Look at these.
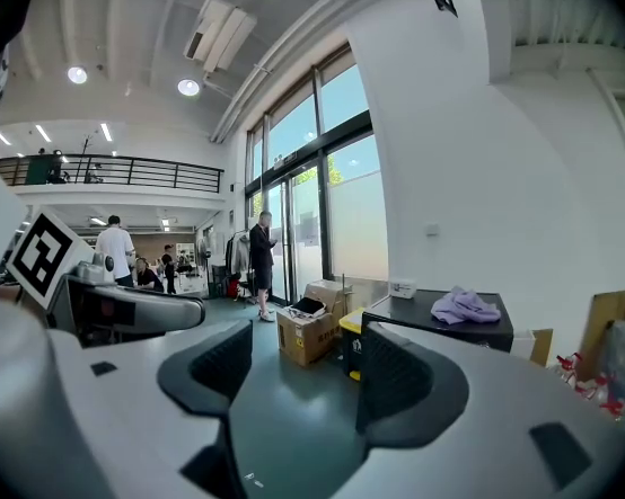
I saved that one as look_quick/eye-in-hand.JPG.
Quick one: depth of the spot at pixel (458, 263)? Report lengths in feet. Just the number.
3.4

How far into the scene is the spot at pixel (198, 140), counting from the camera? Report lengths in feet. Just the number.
12.1

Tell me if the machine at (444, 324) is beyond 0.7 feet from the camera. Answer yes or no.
yes

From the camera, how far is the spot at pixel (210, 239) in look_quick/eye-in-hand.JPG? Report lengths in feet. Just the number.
14.3

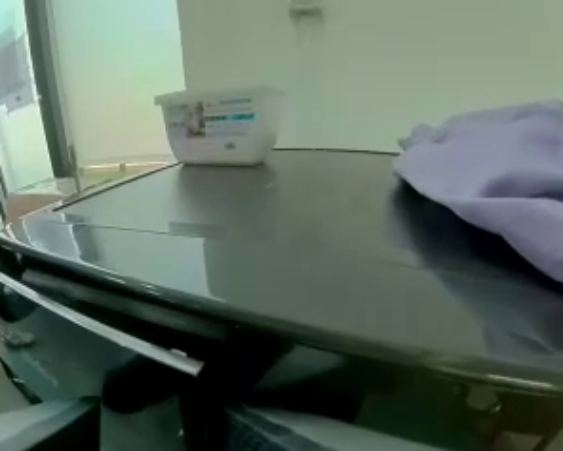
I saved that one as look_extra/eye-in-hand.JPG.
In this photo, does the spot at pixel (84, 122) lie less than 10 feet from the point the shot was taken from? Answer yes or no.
yes

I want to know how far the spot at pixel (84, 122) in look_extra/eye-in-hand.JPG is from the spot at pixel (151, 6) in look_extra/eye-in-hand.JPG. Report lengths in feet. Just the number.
2.2

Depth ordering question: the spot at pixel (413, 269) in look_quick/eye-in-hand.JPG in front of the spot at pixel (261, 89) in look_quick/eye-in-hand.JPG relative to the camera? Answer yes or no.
yes

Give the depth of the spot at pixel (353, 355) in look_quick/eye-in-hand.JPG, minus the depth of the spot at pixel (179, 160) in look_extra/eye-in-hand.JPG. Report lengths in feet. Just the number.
2.8

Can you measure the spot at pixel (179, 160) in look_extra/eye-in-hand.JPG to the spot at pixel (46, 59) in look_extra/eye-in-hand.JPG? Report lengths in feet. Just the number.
4.8

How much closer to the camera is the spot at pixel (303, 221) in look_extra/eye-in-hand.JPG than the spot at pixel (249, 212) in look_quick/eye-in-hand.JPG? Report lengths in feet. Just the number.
12.7

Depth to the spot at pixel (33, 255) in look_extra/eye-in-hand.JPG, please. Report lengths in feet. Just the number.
0.3

